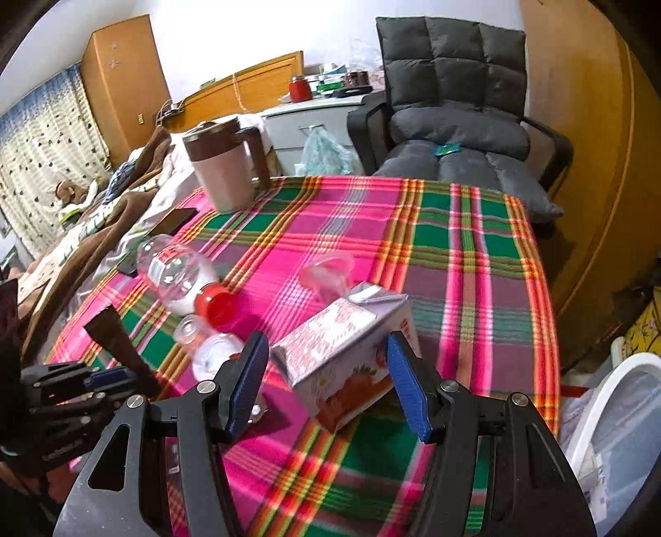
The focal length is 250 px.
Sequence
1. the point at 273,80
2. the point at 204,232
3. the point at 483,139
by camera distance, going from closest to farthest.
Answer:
the point at 204,232, the point at 483,139, the point at 273,80

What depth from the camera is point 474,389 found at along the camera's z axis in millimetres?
130

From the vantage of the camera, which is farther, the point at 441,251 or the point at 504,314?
the point at 441,251

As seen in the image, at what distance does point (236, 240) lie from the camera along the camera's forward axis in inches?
11.90

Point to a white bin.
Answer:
(620,408)

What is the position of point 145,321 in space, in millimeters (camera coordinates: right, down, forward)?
(-198, 53, 228)

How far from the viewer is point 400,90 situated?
57.7 cm

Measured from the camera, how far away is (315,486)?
108 millimetres

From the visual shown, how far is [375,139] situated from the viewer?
57.8 cm

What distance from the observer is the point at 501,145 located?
19.45 inches

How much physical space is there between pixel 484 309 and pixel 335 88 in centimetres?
99.4

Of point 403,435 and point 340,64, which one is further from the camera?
point 340,64

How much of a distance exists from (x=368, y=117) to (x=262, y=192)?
1.124 feet

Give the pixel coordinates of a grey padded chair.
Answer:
[454, 103]

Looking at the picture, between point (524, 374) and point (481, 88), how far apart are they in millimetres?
734

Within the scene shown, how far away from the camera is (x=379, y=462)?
114mm

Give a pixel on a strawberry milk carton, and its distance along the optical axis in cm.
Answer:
[347, 355], 10.9 cm

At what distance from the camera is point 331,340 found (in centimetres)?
11.3

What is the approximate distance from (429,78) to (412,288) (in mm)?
669

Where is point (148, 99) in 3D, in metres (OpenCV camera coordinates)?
(-1.462, -1.451, 1.354)
